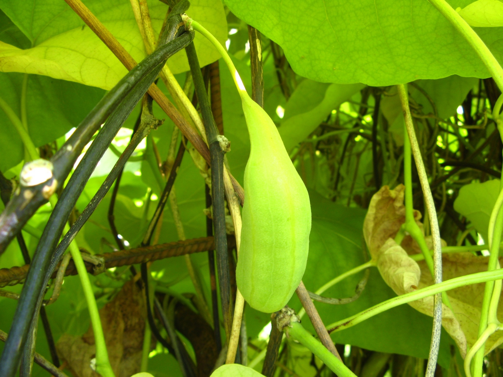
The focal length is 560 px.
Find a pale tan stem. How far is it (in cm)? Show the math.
Pixel: (238, 295)
Edge pixels: (226, 169), (234, 360)
Size in the image = sqrt((234 - 226)^2 + (360 - 169)^2) = 191 px
True size ≈ 8.9 cm
Depth = focal length * true size / size in the image = 560 * 8.9 / 191 = 26.1 cm
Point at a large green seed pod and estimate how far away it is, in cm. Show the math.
Pixel: (268, 209)
Edge pixels: (200, 24), (282, 305)
Size in the image = sqrt((282 - 200)^2 + (305 - 24)^2) = 293 px
True size ≈ 10.6 cm
Depth = focal length * true size / size in the image = 560 * 10.6 / 293 = 20.3 cm
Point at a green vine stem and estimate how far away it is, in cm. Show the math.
Pixel: (220, 50)
Edge pixels: (183, 15), (247, 94)
Size in the image = sqrt((247 - 183)^2 + (94 - 15)^2) = 102 px
True size ≈ 4.2 cm
Depth = focal length * true size / size in the image = 560 * 4.2 / 102 = 23.1 cm
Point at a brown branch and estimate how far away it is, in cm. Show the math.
Pixel: (316, 319)
Edge pixels: (298, 286), (340, 360)
Size in the image = sqrt((340 - 298)^2 + (360 - 286)^2) = 85 px
True size ≈ 4.0 cm
Depth = focal length * true size / size in the image = 560 * 4.0 / 85 = 26.4 cm
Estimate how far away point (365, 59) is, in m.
0.30
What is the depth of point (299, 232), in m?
0.20
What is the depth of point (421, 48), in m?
0.30
